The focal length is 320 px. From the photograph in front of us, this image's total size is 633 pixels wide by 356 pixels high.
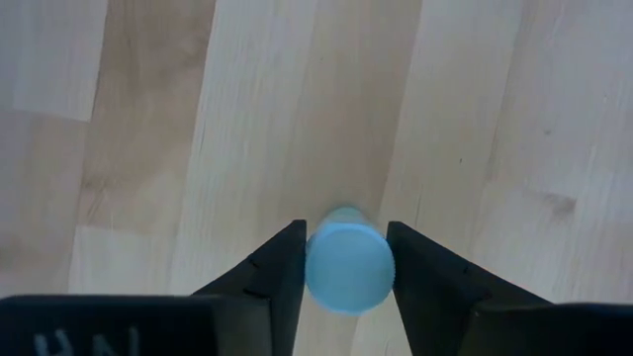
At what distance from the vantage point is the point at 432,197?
6.03 inches

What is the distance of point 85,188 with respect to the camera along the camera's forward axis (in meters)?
0.149

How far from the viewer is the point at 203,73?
0.480 feet

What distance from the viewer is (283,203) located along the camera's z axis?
152 mm

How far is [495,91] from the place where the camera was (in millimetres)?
150

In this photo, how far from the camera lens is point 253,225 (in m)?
0.152

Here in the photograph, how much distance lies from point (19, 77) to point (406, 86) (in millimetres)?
177

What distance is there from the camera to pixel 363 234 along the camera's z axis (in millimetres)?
91

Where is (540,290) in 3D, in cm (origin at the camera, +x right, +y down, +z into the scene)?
(11.0, 5.4, 15.7)

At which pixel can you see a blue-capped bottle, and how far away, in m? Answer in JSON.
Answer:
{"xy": [346, 269], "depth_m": 0.090}

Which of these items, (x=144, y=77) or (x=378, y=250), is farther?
(x=144, y=77)

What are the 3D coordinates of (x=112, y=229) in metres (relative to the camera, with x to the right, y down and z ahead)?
(-0.098, 0.023, 0.150)

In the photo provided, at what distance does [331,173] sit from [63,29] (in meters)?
0.138

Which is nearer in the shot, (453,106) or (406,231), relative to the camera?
(406,231)

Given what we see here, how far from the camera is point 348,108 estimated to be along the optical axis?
0.489 ft

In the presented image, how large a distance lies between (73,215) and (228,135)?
0.083 metres

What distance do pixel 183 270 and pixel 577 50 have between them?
0.215 meters
